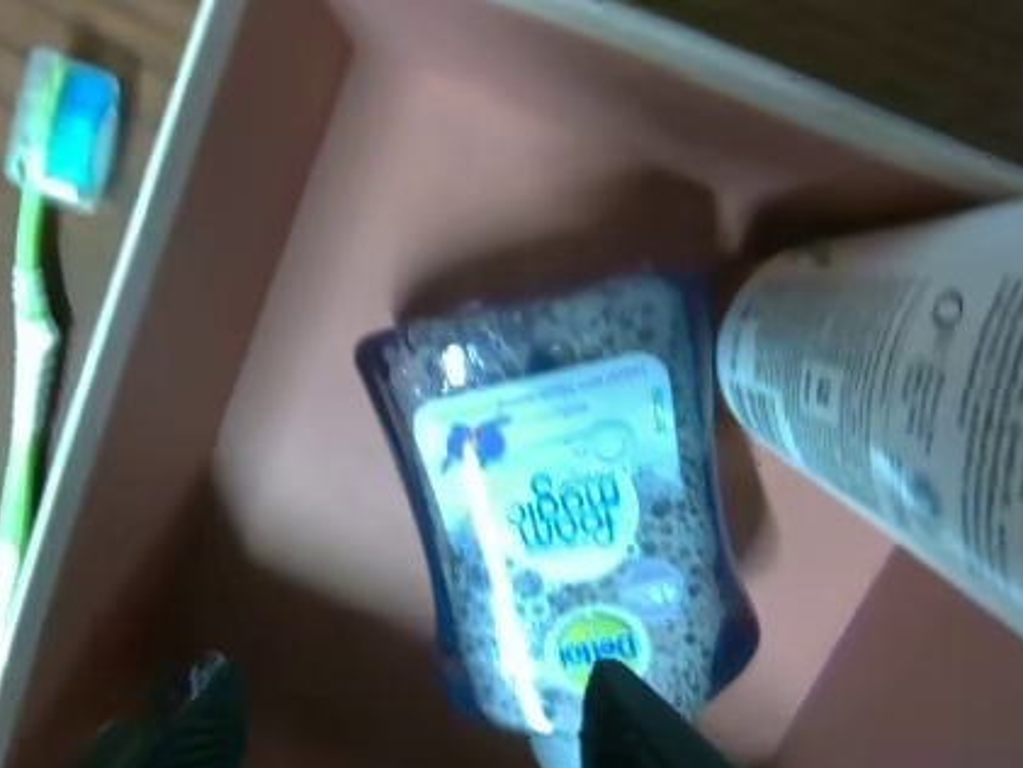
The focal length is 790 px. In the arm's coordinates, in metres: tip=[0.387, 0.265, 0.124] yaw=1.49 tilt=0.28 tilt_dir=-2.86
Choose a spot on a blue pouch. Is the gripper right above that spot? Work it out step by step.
Blue pouch: pixel (567, 526)
Going straight down, the gripper lands at: (442, 522)
Error right in the image ≈ 0.028 m
Error up in the image ≈ 0.001 m
Image right, in the arm's axes = (cos(yaw), sin(yaw)) = (cos(1.49), sin(1.49)) = (0.081, 0.997)
Image up, in the arm's axes = (-sin(yaw), cos(yaw)) = (-0.997, 0.081)
Move = error right × image right + error up × image up = 0.028 × (0.081, 0.997) + 0.001 × (-0.997, 0.081) = (0.001, 0.028) m
Goal = tip + move = (0.387, 0.265) + (0.001, 0.028) = (0.388, 0.293) m
Length of the move = √(0.001² + 0.028²) = 0.028 m
Lined up (within 0.02 m)? 0.028 ≥ 0.02, so no
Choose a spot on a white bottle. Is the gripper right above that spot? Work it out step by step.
White bottle: pixel (992, 416)
Going straight down, the gripper lands at: (442, 522)
Error right in the image ≈ 0.065 m
Error up in the image ≈ 0.037 m
Image right, in the arm's axes = (cos(yaw), sin(yaw)) = (cos(1.49), sin(1.49)) = (0.081, 0.997)
Image up, in the arm's axes = (-sin(yaw), cos(yaw)) = (-0.997, 0.081)
Move = error right × image right + error up × image up = 0.065 × (0.081, 0.997) + 0.037 × (-0.997, 0.081) = (-0.032, 0.068) m
Goal = tip + move = (0.387, 0.265) + (-0.032, 0.068) = (0.355, 0.333) m
Length of the move = √((-0.032)² + 0.068²) = 0.075 m
Lined up (within 0.02 m)? 0.075 ≥ 0.02, so no
